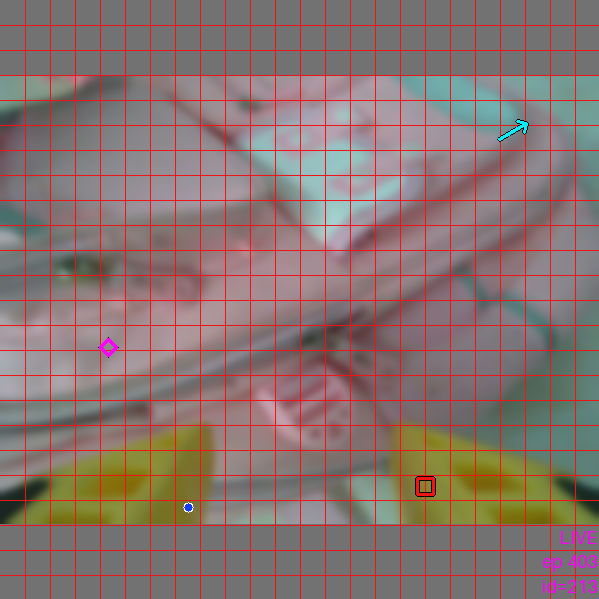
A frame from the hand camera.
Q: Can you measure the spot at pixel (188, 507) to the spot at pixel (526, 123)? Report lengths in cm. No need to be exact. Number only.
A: 25
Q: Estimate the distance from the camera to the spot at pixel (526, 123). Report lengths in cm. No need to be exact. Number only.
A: 21
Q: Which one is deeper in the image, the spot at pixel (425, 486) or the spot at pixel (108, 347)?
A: spot at pixel (108, 347)
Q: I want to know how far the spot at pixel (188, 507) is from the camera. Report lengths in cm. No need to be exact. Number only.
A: 7
